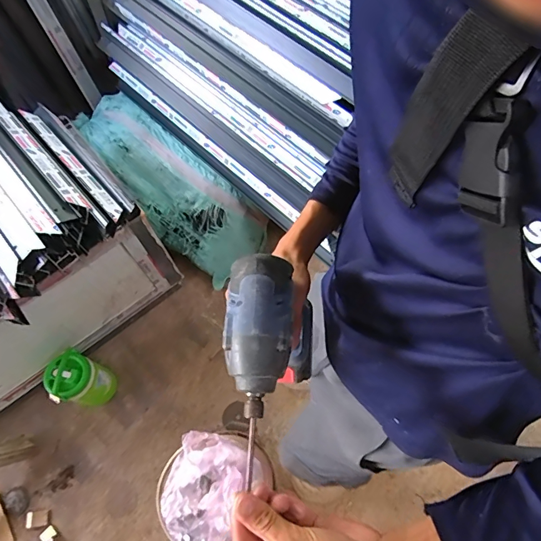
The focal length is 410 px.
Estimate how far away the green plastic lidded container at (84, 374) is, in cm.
133.4
